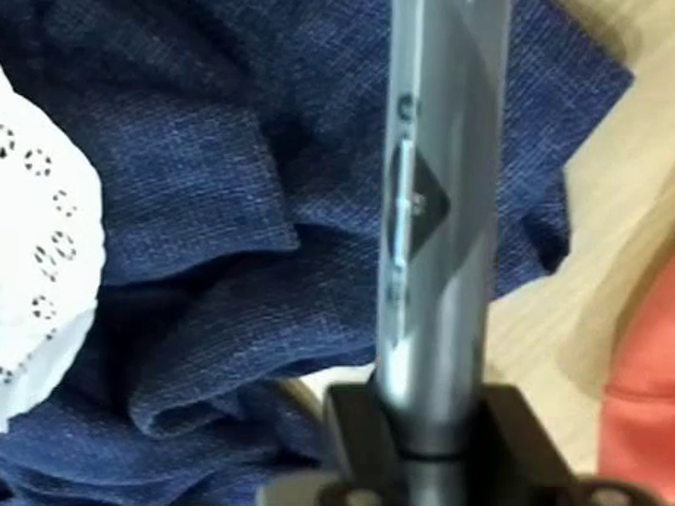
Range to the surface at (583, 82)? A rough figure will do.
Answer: 0.42m.
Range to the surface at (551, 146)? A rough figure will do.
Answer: 0.43m.
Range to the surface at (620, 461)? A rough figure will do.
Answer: 0.48m.
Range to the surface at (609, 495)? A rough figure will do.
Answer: 0.13m.
